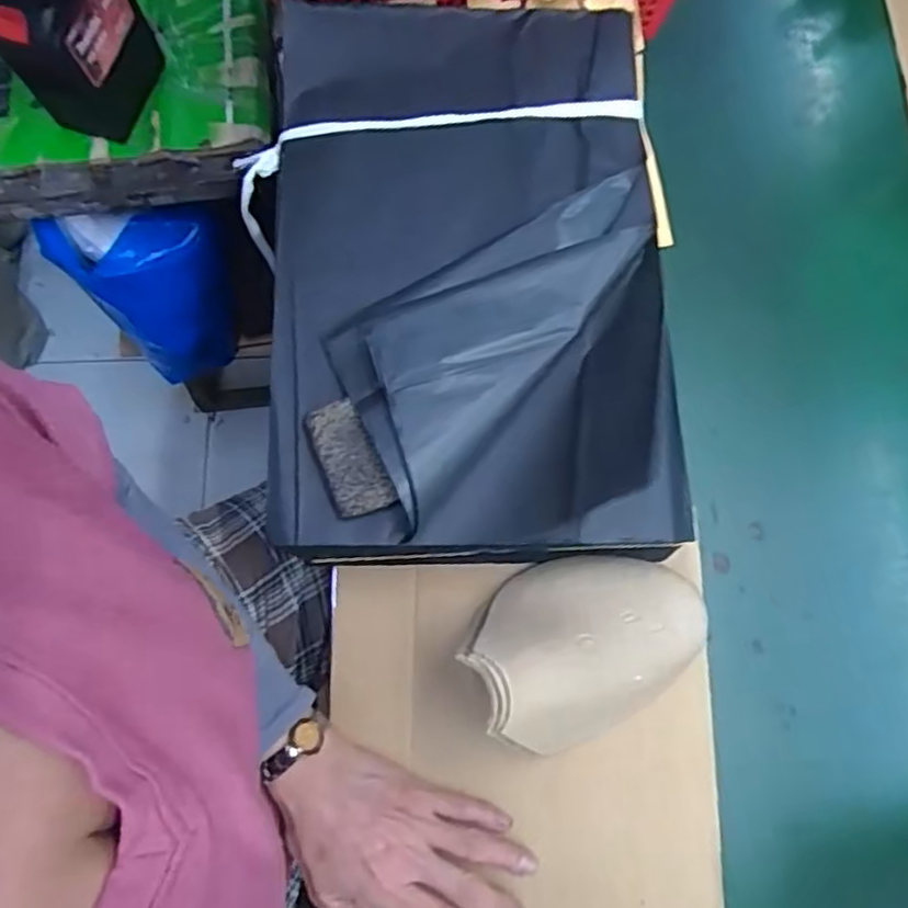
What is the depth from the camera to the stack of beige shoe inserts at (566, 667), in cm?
41.8
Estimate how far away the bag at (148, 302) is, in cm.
86.1
